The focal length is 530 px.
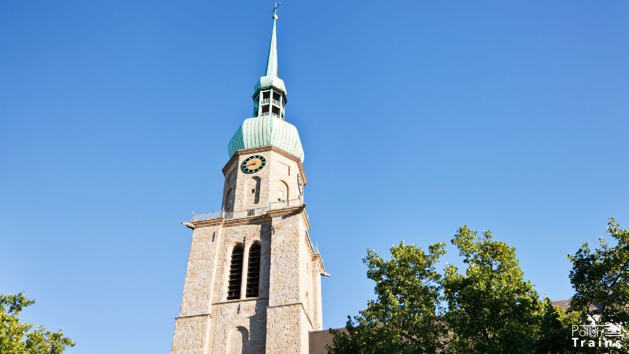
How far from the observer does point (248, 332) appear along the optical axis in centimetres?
3306

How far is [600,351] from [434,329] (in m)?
6.07

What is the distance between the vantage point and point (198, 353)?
32000mm

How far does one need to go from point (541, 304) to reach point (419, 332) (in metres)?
4.77

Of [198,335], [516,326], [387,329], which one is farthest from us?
[198,335]

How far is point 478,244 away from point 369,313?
540 cm

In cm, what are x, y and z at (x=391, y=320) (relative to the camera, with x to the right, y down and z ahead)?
(317, 590, 2188)

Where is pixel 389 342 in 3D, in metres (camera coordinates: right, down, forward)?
(2.81, 6.18, 19.84)

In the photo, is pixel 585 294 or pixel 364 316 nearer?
pixel 585 294

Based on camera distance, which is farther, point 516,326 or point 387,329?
point 387,329

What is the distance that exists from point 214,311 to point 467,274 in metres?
19.4

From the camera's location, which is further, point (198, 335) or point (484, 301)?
point (198, 335)

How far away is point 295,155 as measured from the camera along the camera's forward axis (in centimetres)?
4588

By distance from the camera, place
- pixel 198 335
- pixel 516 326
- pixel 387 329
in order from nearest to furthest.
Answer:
pixel 516 326, pixel 387 329, pixel 198 335

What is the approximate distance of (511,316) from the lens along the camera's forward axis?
18500 millimetres

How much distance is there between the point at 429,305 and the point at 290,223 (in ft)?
56.1

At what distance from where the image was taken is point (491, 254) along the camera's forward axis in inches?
846

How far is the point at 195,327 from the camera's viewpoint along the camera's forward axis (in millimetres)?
33250

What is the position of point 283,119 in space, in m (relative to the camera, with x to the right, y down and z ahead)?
(-2.92, -5.40, 50.03)

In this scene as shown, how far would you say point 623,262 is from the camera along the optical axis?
1820cm

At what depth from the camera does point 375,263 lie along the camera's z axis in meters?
24.0

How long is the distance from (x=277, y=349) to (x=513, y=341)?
57.1ft

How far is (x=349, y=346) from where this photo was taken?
22359 mm
